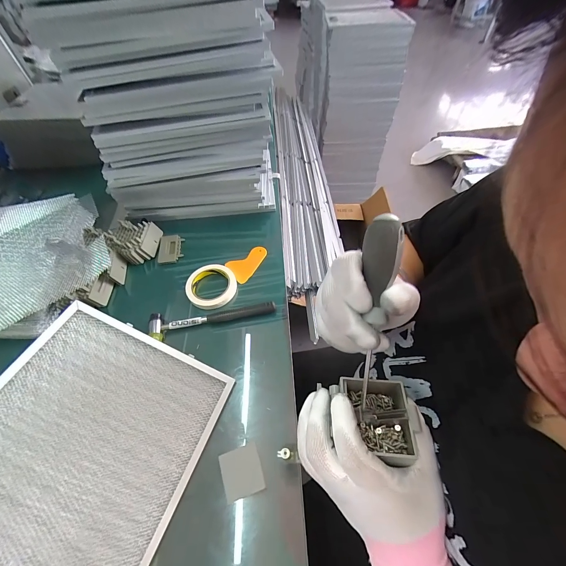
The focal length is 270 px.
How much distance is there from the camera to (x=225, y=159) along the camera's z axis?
579 millimetres

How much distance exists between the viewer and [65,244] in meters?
0.575

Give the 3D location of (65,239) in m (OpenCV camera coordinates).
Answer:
(-0.462, -0.092, 0.577)

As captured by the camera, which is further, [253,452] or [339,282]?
[253,452]

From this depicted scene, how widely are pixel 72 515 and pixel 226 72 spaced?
2.218 feet

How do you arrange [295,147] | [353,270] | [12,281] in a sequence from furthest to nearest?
[295,147] > [12,281] > [353,270]

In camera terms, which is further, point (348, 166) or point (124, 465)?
point (348, 166)

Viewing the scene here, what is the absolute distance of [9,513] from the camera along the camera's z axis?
0.305 metres

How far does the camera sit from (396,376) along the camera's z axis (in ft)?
0.874

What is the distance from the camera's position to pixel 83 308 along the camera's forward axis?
16.38 inches

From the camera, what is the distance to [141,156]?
0.547 meters

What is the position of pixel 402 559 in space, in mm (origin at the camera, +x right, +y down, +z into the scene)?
(91, 211, 207)

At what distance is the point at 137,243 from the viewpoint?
0.608 m

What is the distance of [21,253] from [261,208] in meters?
0.509

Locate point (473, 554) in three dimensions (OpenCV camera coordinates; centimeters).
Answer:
(13.4, 19.0, 19.0)

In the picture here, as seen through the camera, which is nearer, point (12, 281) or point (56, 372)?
point (56, 372)

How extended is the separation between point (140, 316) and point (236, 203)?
611 mm

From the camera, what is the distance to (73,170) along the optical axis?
0.898 metres

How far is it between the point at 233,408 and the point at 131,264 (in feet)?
1.356

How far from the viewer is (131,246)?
601mm

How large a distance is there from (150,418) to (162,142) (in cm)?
49.5

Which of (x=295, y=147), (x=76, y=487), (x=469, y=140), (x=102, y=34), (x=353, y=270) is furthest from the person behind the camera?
(x=469, y=140)

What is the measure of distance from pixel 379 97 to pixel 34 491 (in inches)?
61.86
